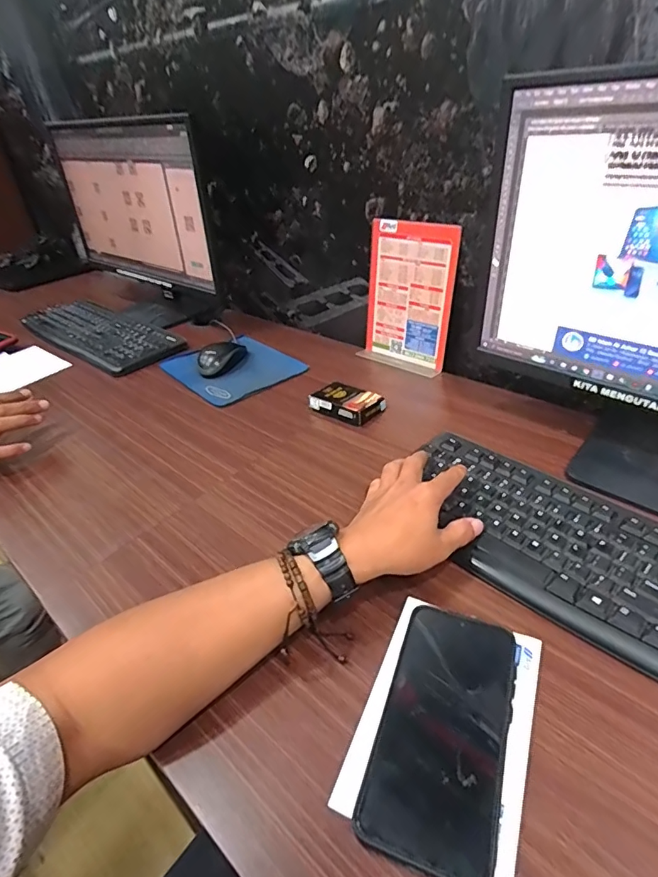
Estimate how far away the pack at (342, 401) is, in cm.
66.5
